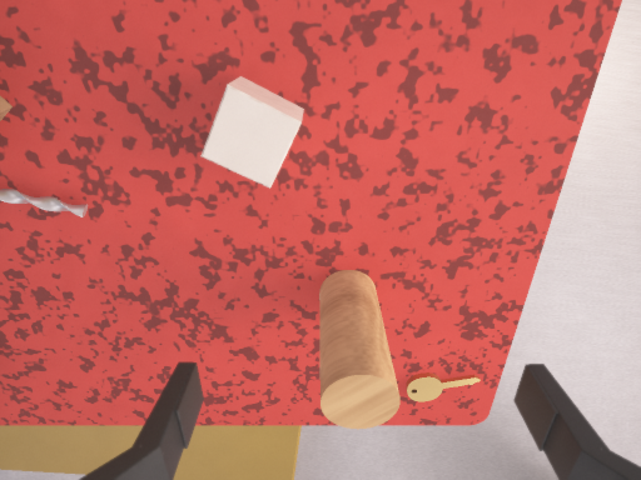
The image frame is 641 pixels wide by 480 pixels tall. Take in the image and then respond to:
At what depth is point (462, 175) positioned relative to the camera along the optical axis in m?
0.19

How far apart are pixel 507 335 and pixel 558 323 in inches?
36.91

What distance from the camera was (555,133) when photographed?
184mm

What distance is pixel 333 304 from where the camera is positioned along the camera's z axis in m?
0.20

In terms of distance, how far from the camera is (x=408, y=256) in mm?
216

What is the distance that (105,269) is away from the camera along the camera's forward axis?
0.22 meters

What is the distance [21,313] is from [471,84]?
0.909 ft

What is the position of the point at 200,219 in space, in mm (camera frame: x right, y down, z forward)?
(-63, -11, 204)

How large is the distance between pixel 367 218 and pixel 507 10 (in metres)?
0.11

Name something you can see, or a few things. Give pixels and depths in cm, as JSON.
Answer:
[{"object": "block", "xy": [252, 131], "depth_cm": 15.3}, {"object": "cylinder", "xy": [354, 354], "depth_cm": 16.3}, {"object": "key", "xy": [433, 386], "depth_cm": 26.0}]

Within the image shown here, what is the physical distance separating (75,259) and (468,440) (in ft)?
4.44

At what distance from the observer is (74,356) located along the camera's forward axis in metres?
0.25

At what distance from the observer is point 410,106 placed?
0.18 meters

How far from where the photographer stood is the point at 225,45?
0.544ft

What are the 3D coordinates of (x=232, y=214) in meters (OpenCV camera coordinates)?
(-0.046, -0.013, 0.203)

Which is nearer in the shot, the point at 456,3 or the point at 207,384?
the point at 456,3

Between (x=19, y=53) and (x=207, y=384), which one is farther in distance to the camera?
(x=207, y=384)

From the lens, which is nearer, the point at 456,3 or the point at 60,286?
the point at 456,3
